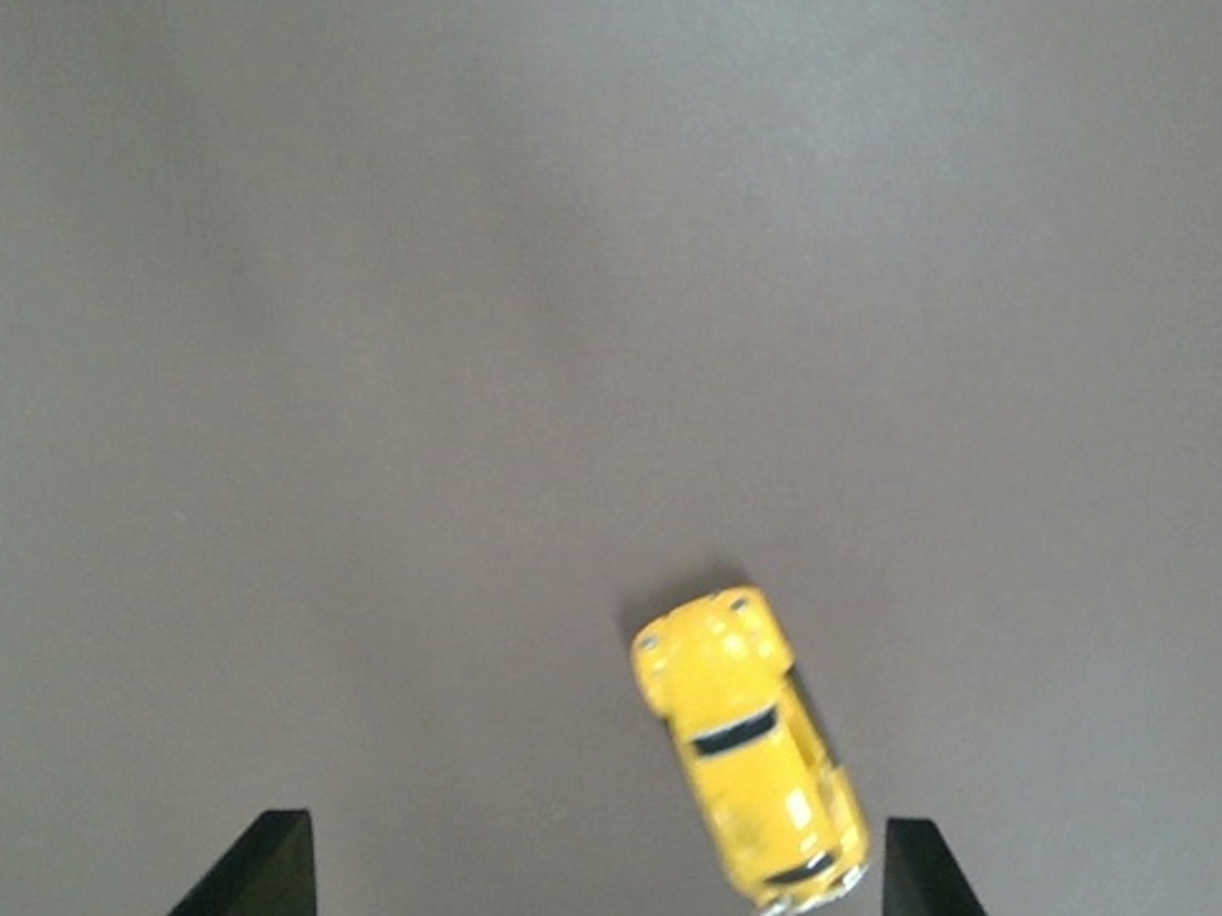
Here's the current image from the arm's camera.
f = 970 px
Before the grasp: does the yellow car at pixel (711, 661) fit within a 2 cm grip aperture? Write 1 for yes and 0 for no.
0
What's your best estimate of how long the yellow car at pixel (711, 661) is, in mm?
I'd guess 104 mm.
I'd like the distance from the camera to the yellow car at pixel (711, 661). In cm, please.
That's 29.3 cm.
